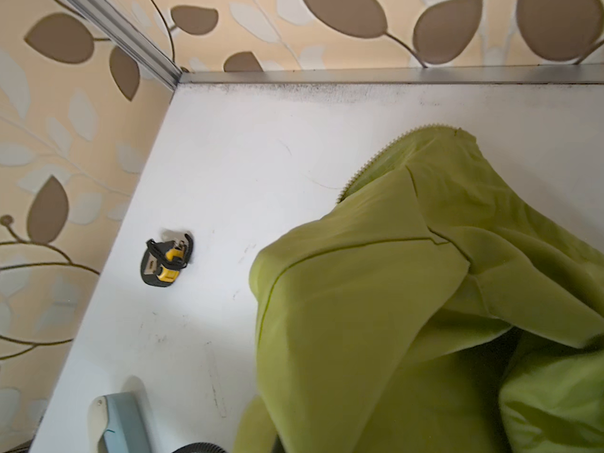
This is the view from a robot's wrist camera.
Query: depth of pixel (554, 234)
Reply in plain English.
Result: Looking through the camera, pixel (554, 234) is about 10.0 in away.
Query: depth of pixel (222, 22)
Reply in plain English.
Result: Looking through the camera, pixel (222, 22) is about 19.2 in away.
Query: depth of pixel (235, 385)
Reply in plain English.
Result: Looking through the camera, pixel (235, 385) is about 15.9 in away.
